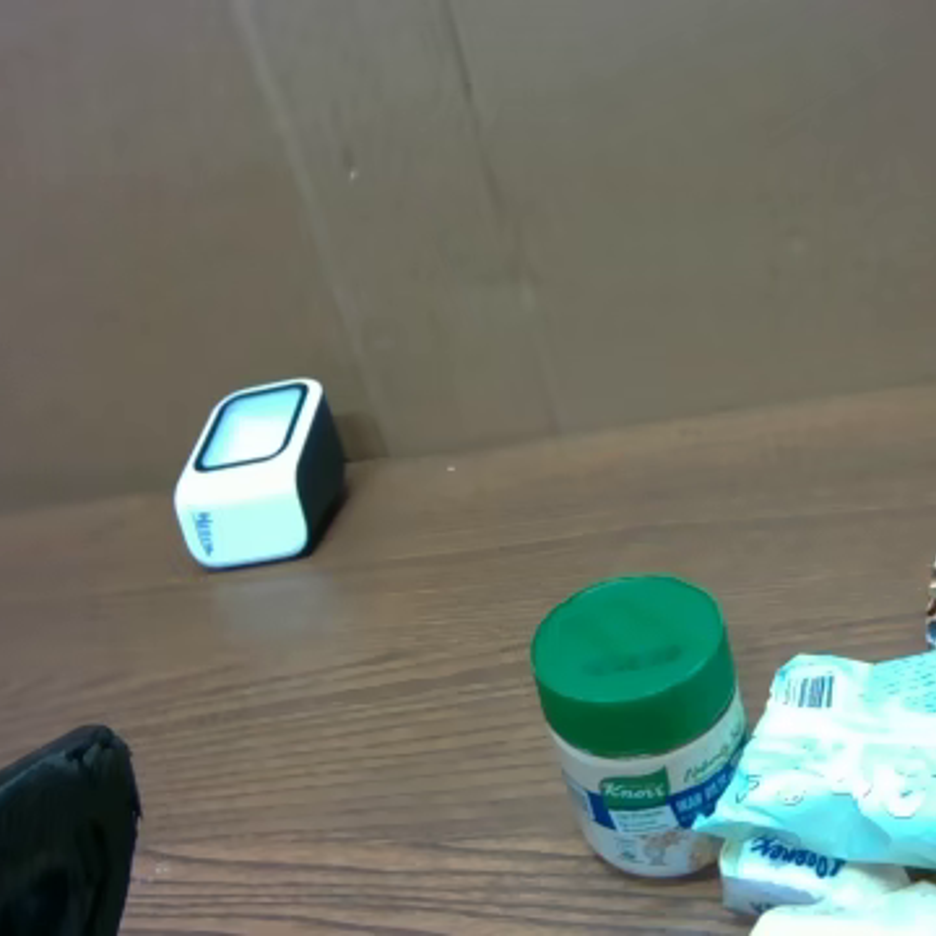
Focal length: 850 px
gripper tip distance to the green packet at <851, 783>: 0.18 m
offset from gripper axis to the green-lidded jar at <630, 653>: 0.02 m right, 0.10 m down
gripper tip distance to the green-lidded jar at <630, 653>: 0.18 m
